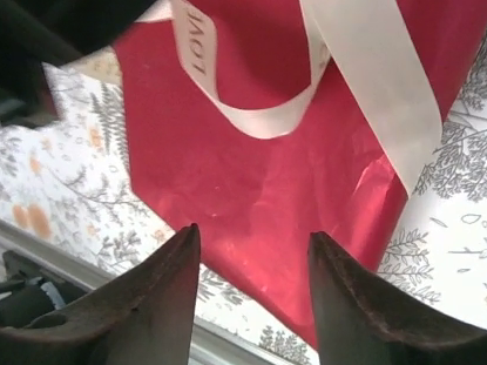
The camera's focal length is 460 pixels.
<question>Suppose the lens faces south horizontally: is the ribbon at column 373, row 54 more to the east or west of the image centre?</question>
<answer>west</answer>
<question>With the gripper at the image centre, which of its sides is less likely to bump the ribbon at column 373, row 54, left or right?</question>
<answer>left</answer>
